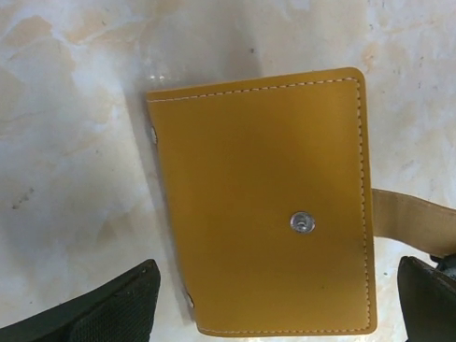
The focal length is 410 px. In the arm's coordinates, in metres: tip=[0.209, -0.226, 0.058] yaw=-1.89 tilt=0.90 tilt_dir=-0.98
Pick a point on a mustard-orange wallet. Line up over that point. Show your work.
Mustard-orange wallet: pixel (278, 212)
Where the gripper would land: (269, 262)
Error right in the picture ~ 0.002 m
Error up in the picture ~ 0.021 m
Picture right, in the arm's axes = (cos(yaw), sin(yaw)) = (cos(-1.89), sin(-1.89)) = (-0.314, -0.949)
Picture up, in the arm's axes = (-sin(yaw), cos(yaw)) = (0.949, -0.314)
Move = error right * picture right + error up * picture up = 0.002 * (-0.314, -0.949) + 0.021 * (0.949, -0.314) = (0.019, -0.008) m
Goal = tip + move = (0.209, -0.226) + (0.019, -0.008) = (0.228, -0.234) m
Distance to move = sqrt(0.019**2 + (-0.008)**2) = 0.021 m
Lined up already (within 0.02 m)? 0.021 >= 0.02, so no
